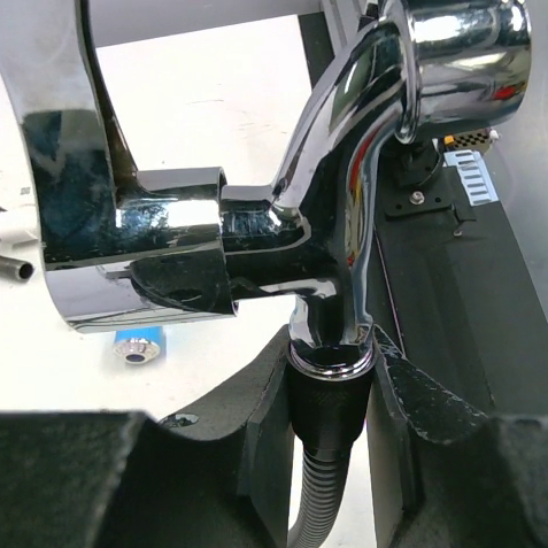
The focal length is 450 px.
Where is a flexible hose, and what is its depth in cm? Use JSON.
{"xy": [325, 468], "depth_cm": 12.5}
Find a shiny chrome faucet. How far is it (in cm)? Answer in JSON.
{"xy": [154, 247], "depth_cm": 7.6}
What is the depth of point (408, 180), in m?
0.462
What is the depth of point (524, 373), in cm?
38.0
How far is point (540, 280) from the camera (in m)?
0.420
